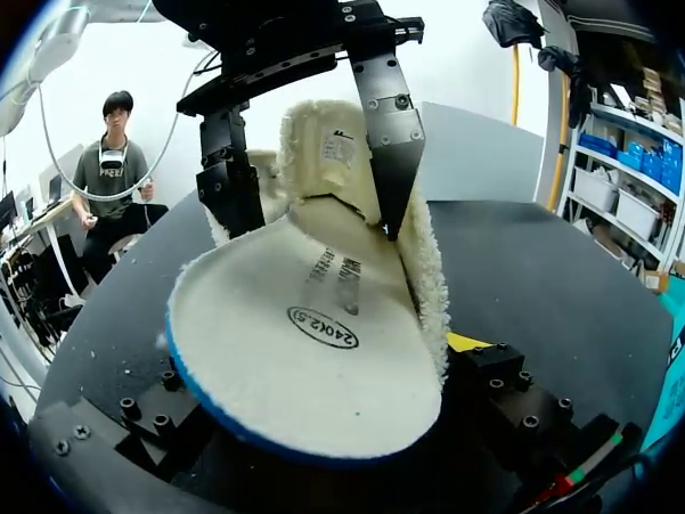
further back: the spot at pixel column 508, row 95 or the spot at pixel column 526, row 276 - the spot at pixel column 508, row 95
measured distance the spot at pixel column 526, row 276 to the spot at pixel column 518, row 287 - 0.025 m
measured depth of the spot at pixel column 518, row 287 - 0.155 m
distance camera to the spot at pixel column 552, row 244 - 0.220 m
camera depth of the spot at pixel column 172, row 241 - 0.217 m
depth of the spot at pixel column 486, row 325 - 0.127 m
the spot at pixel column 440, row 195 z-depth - 0.322 m
